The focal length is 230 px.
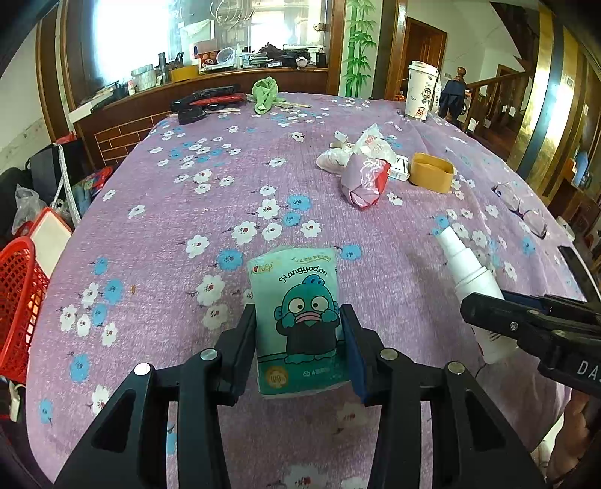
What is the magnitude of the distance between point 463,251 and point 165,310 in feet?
0.707

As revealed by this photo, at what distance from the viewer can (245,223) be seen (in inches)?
8.31

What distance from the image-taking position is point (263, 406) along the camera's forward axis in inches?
4.43

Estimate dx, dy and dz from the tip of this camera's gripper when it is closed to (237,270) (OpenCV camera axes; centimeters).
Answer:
(-4.8, -1.9, 4.6)

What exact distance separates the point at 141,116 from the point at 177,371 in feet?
3.359

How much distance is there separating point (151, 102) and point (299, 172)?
82.1cm

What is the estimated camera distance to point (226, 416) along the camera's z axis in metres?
0.106

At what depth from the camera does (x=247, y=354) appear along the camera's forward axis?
88 mm

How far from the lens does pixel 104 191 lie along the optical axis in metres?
0.249

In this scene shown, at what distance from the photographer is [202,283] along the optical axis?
0.548ft

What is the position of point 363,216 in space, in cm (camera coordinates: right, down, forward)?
(6.5, -3.5, 22.6)

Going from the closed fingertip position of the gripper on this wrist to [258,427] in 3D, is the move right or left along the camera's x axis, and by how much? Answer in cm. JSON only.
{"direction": "left", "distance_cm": 2.3}

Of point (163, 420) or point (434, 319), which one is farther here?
point (434, 319)

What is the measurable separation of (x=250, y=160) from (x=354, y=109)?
1.324 feet

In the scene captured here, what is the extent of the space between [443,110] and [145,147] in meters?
3.127

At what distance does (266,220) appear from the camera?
0.706 feet

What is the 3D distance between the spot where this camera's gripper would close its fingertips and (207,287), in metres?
0.077

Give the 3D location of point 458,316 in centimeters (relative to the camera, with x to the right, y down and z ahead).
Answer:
(13.1, 5.4, 15.2)

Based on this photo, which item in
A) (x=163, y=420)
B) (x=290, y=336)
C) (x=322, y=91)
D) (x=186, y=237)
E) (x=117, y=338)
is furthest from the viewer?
(x=322, y=91)

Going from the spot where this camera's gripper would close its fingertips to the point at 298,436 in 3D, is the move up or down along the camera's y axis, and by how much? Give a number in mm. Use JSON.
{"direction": "down", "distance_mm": 71}

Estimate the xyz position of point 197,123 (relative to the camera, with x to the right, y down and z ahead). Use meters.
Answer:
(-0.227, -0.283, 0.425)

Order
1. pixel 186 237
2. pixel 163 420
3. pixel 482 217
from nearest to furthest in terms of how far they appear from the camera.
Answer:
pixel 163 420 → pixel 186 237 → pixel 482 217

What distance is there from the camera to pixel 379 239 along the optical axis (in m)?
0.205

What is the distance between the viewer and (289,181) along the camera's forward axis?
0.262 metres

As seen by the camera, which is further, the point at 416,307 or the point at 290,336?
the point at 416,307

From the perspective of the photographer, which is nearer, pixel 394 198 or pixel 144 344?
pixel 144 344

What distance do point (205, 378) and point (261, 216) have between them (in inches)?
6.74
